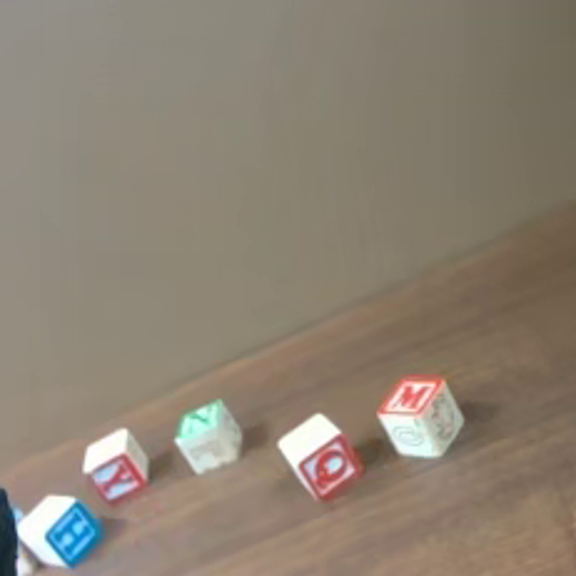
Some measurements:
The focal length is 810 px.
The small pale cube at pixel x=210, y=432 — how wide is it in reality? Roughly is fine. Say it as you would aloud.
four centimetres
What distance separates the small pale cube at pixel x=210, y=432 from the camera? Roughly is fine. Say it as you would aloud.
fifty centimetres
